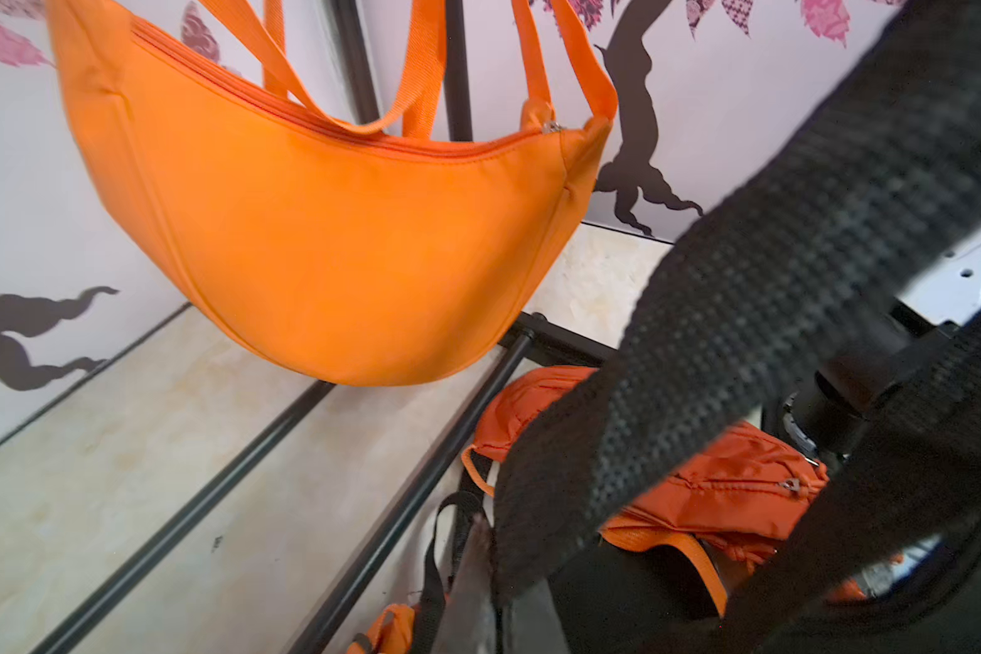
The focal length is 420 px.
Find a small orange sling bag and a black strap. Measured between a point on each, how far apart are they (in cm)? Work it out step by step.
Small orange sling bag: at (363, 249), depth ≈ 27.0 cm
Black strap: at (958, 110), depth ≈ 4.6 cm
Gap in the image plane ≈ 13.3 cm
Depth gap = 27.0 − 4.6 = 22.4 cm
Total distance = √(gap in the image plane² + depth gap²) = √(13.3² + 22.4²) = 26.1 cm
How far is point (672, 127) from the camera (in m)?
0.613
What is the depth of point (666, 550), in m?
0.339
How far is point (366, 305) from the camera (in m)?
0.274
